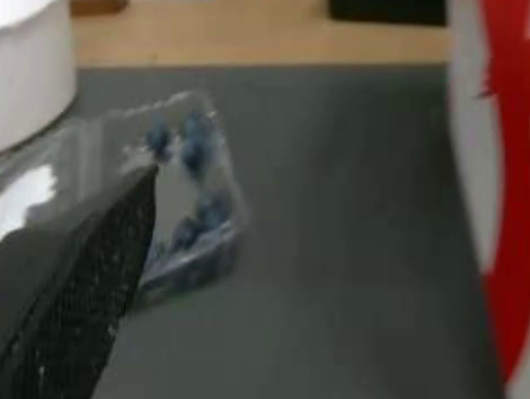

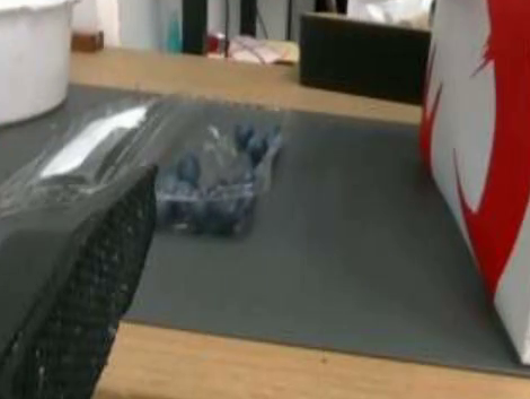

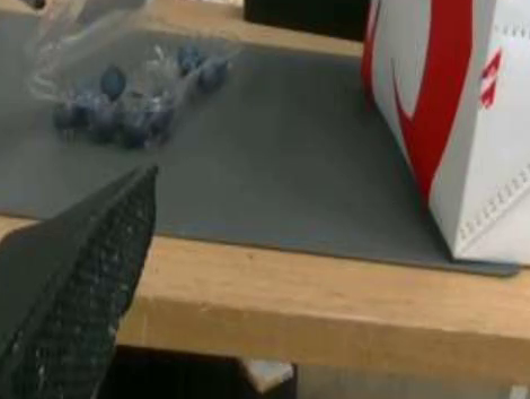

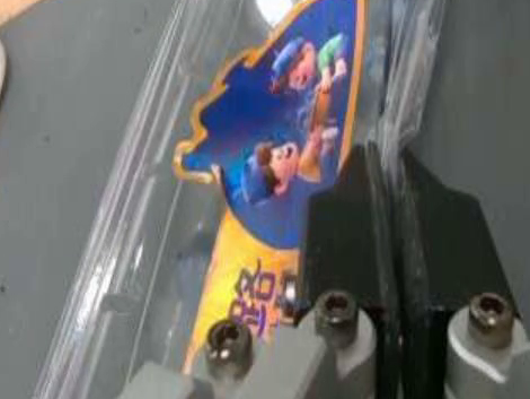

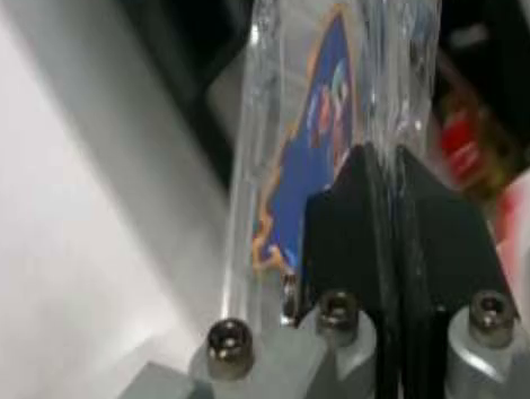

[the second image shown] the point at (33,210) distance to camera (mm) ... 426
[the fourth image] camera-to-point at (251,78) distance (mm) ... 186
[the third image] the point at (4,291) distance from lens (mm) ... 86
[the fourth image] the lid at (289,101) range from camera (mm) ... 176
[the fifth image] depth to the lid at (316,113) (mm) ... 169
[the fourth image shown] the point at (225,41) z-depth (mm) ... 235
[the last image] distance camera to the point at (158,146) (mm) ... 870
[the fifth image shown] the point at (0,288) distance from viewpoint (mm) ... 865
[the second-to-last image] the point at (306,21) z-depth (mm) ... 185
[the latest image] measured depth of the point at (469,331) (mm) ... 87
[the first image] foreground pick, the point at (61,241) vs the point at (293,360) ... point at (61,241)
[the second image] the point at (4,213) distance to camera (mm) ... 423
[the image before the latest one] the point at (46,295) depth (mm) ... 229
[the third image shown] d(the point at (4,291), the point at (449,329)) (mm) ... 183
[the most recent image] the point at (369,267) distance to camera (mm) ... 102
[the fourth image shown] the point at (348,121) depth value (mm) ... 162
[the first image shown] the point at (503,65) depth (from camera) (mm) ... 208
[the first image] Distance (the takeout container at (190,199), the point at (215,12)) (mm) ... 417
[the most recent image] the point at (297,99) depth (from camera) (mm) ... 177
